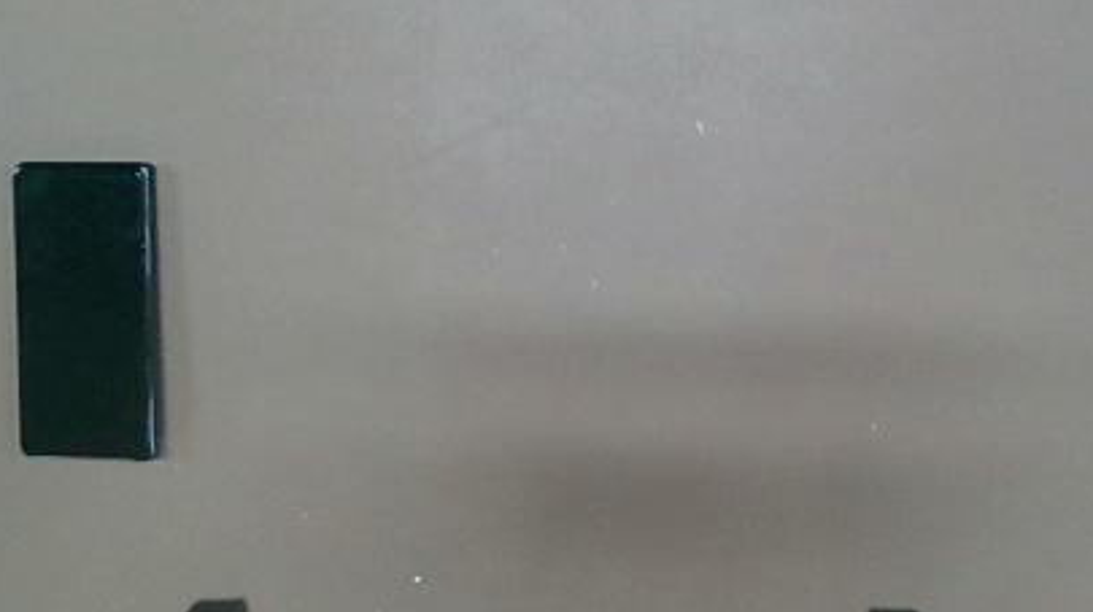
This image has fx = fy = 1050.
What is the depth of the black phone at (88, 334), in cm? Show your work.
Physical span ≈ 15.5 cm
Endpoints: (84, 164), (91, 458)
Span in pixels = √((91 − 84)² + (458 − 164)²) = 294 px
Depth = focal length × physical span ÷ span in pixels = 1050 × 15.5 ÷ 294 = 55.4 cm
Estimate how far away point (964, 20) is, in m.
0.525
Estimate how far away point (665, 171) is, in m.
0.536
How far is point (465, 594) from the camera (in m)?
0.558
